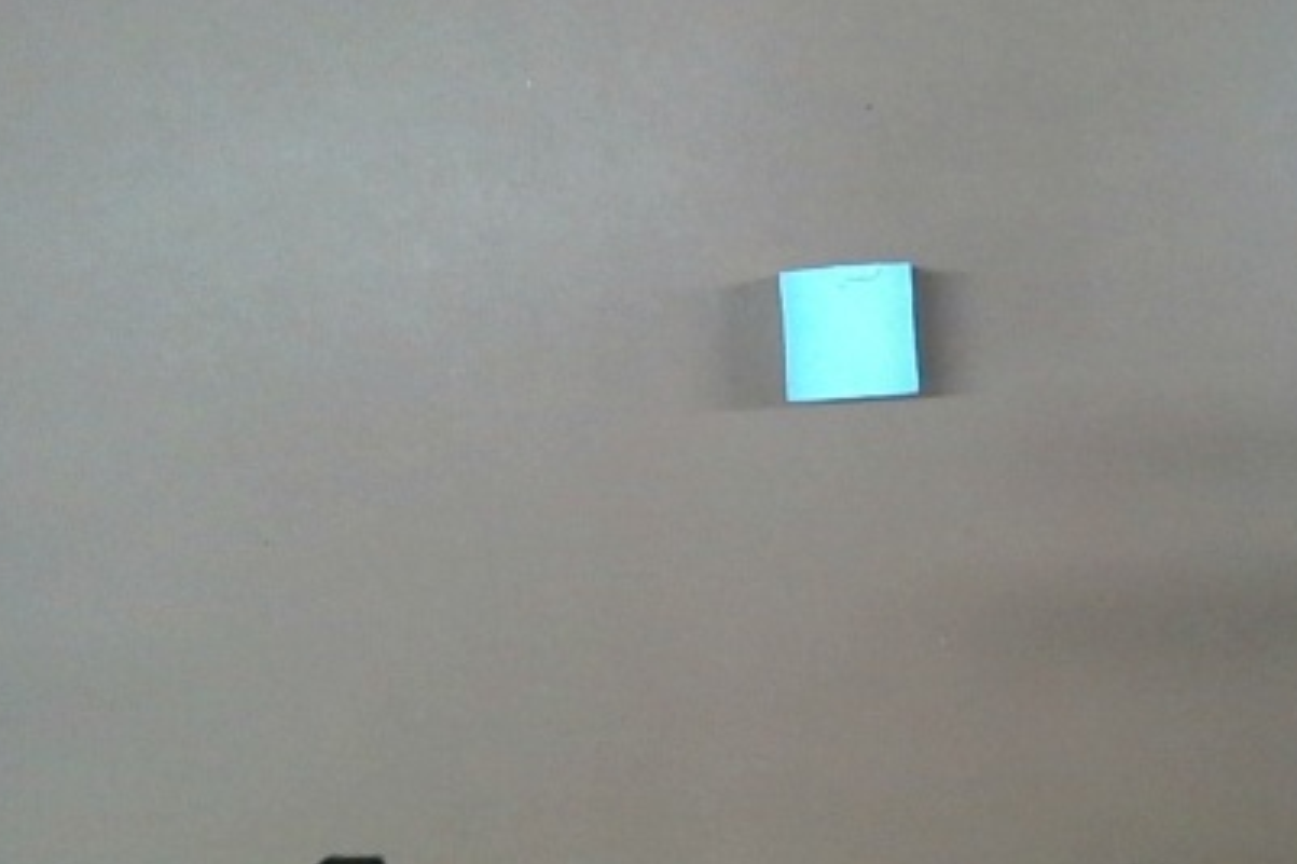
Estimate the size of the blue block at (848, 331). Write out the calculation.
True size ≈ 6.0 cm
Edges: (782, 336), (912, 328)
Apparent size = √((912 - 782)² + (336 - 328)²) = 130 px
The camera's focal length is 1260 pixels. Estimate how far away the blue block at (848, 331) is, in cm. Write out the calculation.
Depth = focal length × true size / apparent size = 1260 × 6.0 / 130 = 58.2 cm
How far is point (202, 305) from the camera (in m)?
0.634
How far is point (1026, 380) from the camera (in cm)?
63.9
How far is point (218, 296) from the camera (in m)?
0.634
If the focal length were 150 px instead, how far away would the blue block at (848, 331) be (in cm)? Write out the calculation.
Depth = focal length × true size / apparent size = 150 × 6.0 / 130 = 6.9 cm
